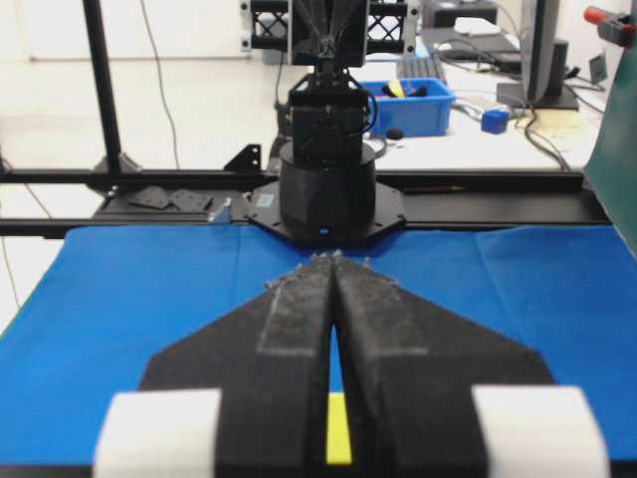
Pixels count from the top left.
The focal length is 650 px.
which is deeper the surface at [470, 130] or the surface at [361, 16] the surface at [470, 130]
Which is further into the scene, the surface at [545, 195] or the surface at [505, 279]? the surface at [545, 195]
Determine the additional camera distance of the surface at [501, 60] over the surface at [332, 131]. approx. 82.8 centimeters
